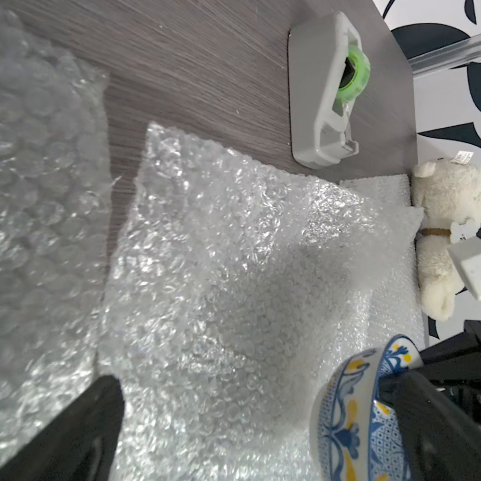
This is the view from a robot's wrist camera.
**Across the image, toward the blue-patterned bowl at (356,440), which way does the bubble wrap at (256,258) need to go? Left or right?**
right

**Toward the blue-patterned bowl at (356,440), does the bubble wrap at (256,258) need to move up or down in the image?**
down

